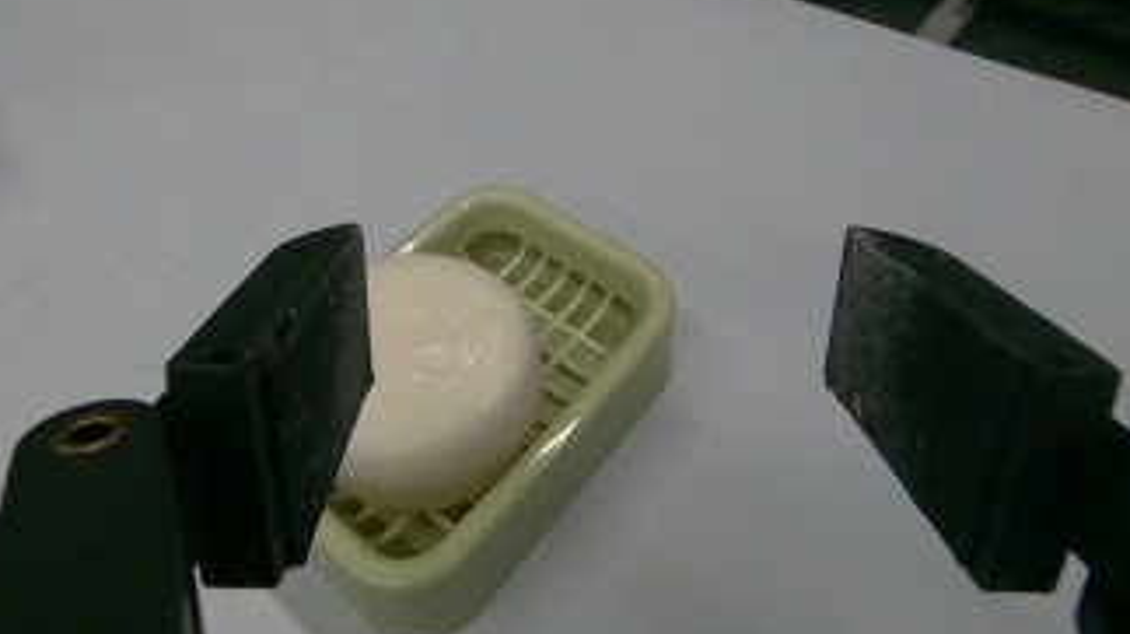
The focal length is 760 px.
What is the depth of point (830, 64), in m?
0.347
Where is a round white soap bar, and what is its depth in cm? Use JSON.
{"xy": [449, 415], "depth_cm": 17.9}
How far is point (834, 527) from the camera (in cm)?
20.9
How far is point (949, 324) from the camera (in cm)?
7.8
